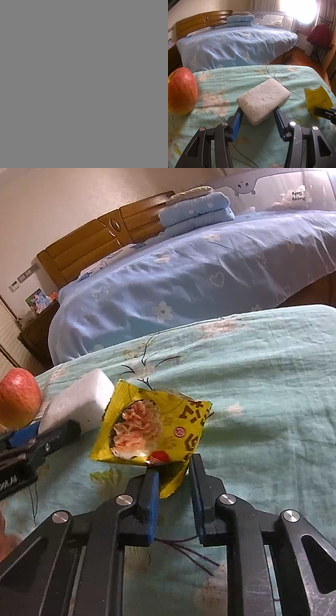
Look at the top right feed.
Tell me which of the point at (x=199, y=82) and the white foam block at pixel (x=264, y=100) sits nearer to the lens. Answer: The white foam block at pixel (x=264, y=100)
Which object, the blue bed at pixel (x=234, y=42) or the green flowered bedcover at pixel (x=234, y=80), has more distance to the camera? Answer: The blue bed
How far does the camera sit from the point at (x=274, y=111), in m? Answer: 0.092 metres
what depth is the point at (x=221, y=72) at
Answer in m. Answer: 0.178 metres
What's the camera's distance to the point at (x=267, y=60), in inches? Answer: 20.0 inches
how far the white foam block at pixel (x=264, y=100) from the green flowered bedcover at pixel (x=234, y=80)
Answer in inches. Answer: 3.4 inches
